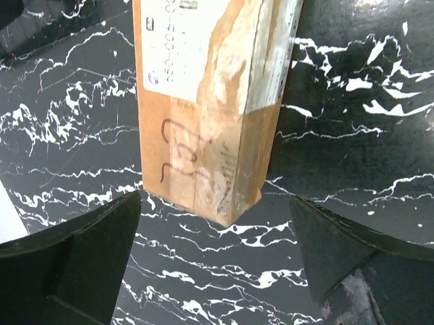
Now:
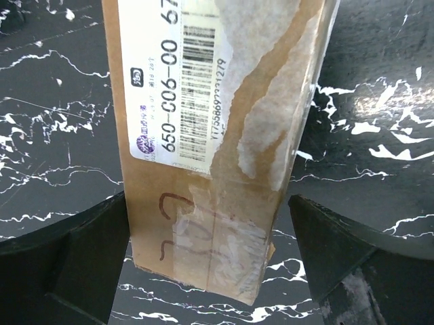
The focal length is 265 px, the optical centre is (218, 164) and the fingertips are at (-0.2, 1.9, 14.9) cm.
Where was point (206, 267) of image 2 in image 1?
[193, 188]
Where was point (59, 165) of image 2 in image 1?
[109, 125]
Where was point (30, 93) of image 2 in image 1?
[94, 64]
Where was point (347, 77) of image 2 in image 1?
[340, 35]
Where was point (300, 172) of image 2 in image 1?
[301, 129]
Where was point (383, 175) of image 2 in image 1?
[377, 131]
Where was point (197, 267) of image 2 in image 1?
[186, 188]
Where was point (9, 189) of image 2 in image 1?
[73, 148]
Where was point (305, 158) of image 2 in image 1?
[305, 115]
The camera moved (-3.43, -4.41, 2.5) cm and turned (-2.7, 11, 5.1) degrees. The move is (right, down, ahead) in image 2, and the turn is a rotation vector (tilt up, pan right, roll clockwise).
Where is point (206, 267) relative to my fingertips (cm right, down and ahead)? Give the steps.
Same point in image 1: (193, 188)
Lens distortion: small
Without the rotation = (193, 188) rotated by (2.7, -11, -5.1) degrees = (142, 181)
Parallax in y = 181 - 267 = -86 px
Pixels from centre = 181 - 164 = 17 px
Depth = (focal length * move down - pixels from centre * move ahead) / parallax = (265 * (-4.41) - 17 * 2.5) / (-86) = (-1168.65 - 42.5) / (-86) = -1211.15 / (-86) = 14.1 cm
Right of the camera = (x - centre x) * depth / focal length = (206 - 218) * 14.1 / 265 = -0.6 cm
Down from the camera = (y - centre y) * depth / focal length = (267 - 164) * 14.1 / 265 = 5.5 cm
Offset = (right, down, depth) - fingertips = (-0.6, 5.5, 14.1) - (-0.2, 1.9, 14.9) = (-0.4, 3.6, -0.8) cm
Would closing now pinch that exact spot? maybe
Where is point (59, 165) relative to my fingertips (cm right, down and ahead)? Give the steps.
Same point in image 1: (109, 125)
Lens distortion: small
Without the rotation = (109, 125) rotated by (2.7, -11, -5.1) degrees = (38, 121)
Parallax in y = 121 - 165 = -44 px
Pixels from centre = 121 - 164 = -43 px
Depth = (focal length * move down - pixels from centre * move ahead) / parallax = (265 * (-4.41) - (-43) * 2.5) / (-44) = (-1168.65 - (-107.5)) / (-44) = -1061.15 / (-44) = 24.1 cm
Right of the camera = (x - centre x) * depth / focal length = (59 - 218) * 24.1 / 265 = -14.5 cm
Down from the camera = (y - centre y) * depth / focal length = (165 - 164) * 24.1 / 265 = 0.1 cm
Offset = (right, down, depth) - fingertips = (-14.5, 0.1, 24.1) - (-0.2, 1.9, 14.9) = (-14.3, -1.8, 9.2) cm
Would closing now pinch that exact spot? no
